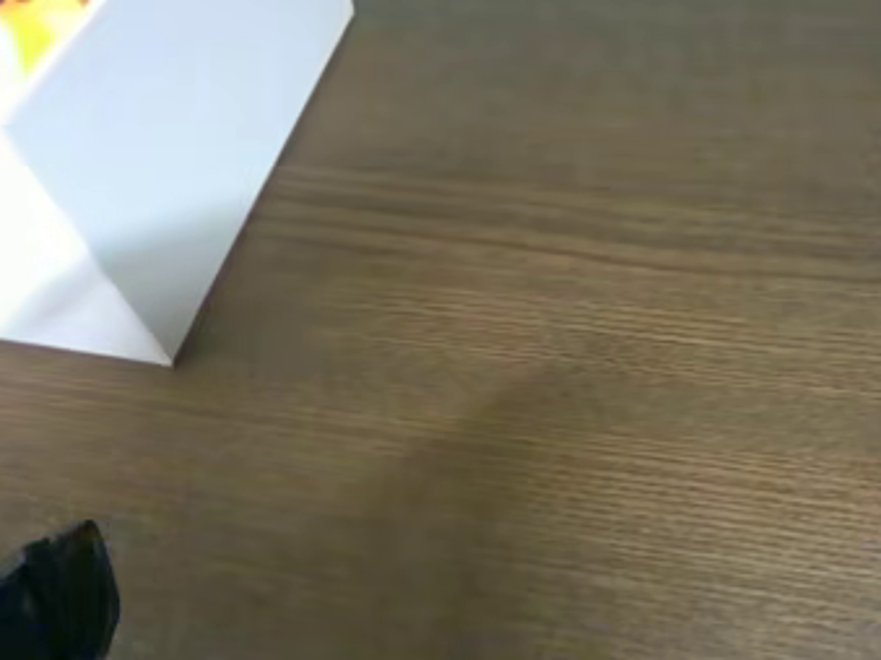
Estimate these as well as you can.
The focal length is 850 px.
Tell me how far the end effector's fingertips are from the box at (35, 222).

7.2in, roughly.

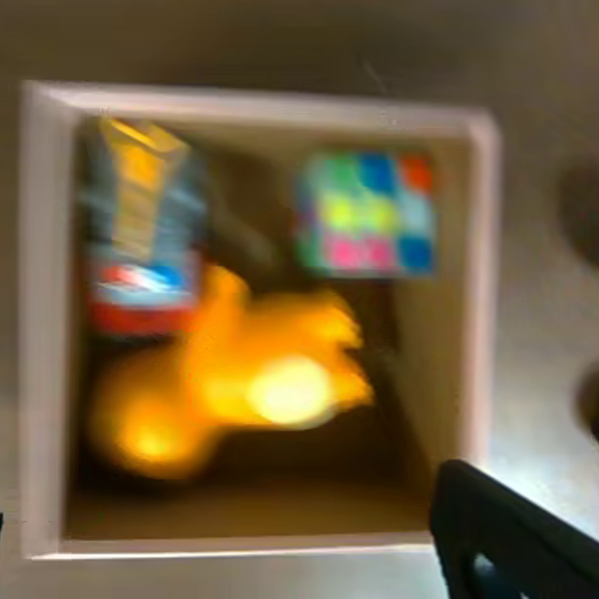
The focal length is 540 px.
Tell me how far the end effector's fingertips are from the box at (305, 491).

8.0in, roughly.

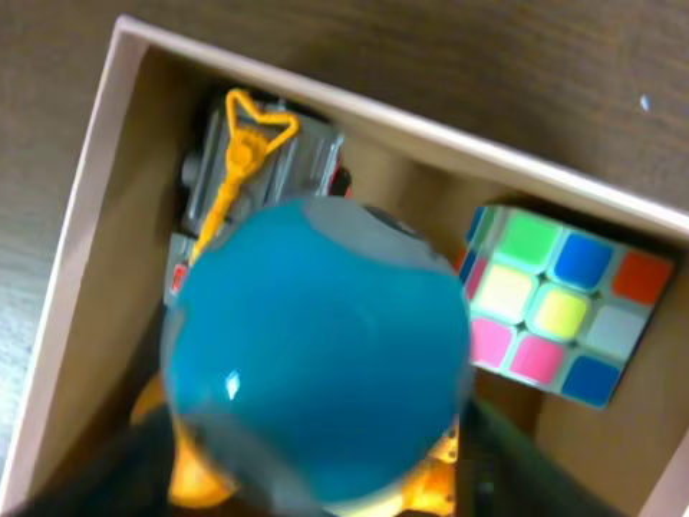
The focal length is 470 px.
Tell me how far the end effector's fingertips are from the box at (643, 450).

4.4in, roughly.

